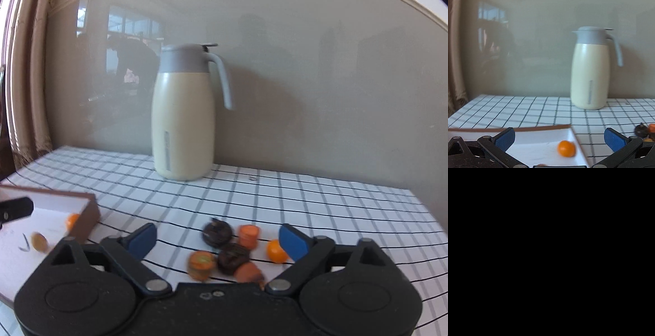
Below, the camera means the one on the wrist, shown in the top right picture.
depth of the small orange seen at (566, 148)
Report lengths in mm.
The camera is 239 mm from the small orange seen at (566, 148).
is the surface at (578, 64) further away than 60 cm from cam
No.
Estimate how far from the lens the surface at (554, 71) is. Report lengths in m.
Close to 0.563 m.
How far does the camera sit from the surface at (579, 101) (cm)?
It's about 45.2 cm away.
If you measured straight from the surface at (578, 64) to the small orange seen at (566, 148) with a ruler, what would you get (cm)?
They're about 27.3 cm apart.
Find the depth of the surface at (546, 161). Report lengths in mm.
Maybe 241 mm.
